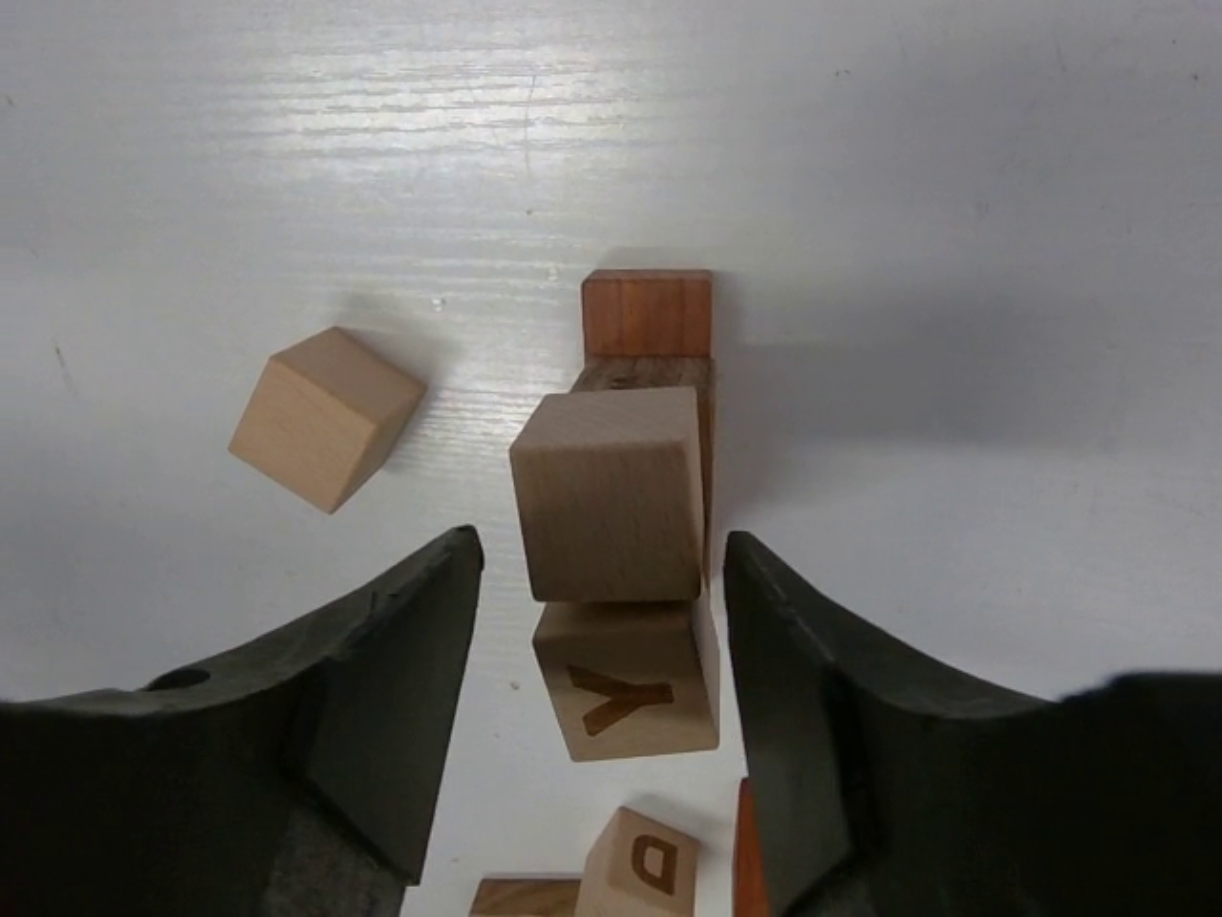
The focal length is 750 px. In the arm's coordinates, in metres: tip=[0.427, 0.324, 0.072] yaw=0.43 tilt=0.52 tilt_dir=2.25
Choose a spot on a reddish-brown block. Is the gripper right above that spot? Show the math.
Reddish-brown block: at (646, 312)
Where the gripper would land: (599, 547)
Error right in the image ≈ 0.004 m
Error up in the image ≈ 0.039 m
Image right, in the arm's axes = (cos(yaw), sin(yaw)) = (cos(0.43), sin(0.43)) = (0.909, 0.417)
Image up, in the arm's axes = (-sin(yaw), cos(yaw)) = (-0.417, 0.909)
Move = error right × image right + error up × image up = 0.004 × (0.909, 0.417) + 0.039 × (-0.417, 0.909) = (-0.013, 0.037) m
Goal = tip + move = (0.427, 0.324) + (-0.013, 0.037) = (0.414, 0.361) m
Length of the move = √((-0.013)² + 0.037²) = 0.039 m
Lined up (within 0.02 m)? 0.039 ≥ 0.02, so no
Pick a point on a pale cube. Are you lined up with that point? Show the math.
Pale cube: at (608, 495)
Where the gripper would land: (599, 547)
Error right in the image ≈ 0.006 m
Error up in the image ≈ 0.019 m
Image right, in the arm's axes = (cos(yaw), sin(yaw)) = (cos(0.43), sin(0.43)) = (0.909, 0.417)
Image up, in the arm's axes = (-sin(yaw), cos(yaw)) = (-0.417, 0.909)
Move = error right × image right + error up × image up = 0.006 × (0.909, 0.417) + 0.019 × (-0.417, 0.909) = (-0.002, 0.020) m
Goal = tip + move = (0.427, 0.324) + (-0.002, 0.020) = (0.425, 0.344) m
Length of the move = √((-0.002)² + 0.020²) = 0.02010 m
Lined up (within 0.02 m)? 0.02010 ≥ 0.02, so no
